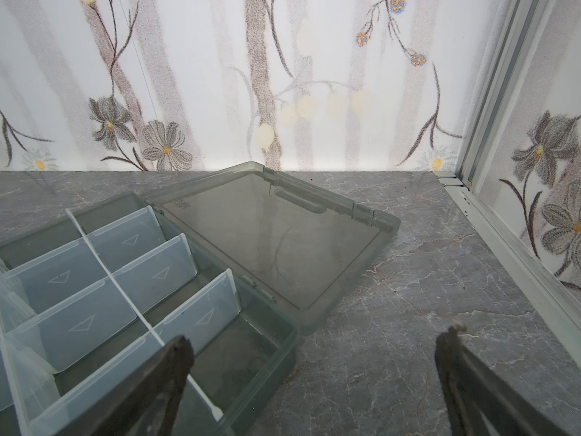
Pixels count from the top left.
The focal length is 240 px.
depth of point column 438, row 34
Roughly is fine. 35 centimetres.
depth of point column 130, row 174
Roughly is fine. 51 centimetres.
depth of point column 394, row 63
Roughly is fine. 38 centimetres.
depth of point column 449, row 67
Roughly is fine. 37 centimetres.
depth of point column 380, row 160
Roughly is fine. 46 centimetres.
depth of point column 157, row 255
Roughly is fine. 24 centimetres.
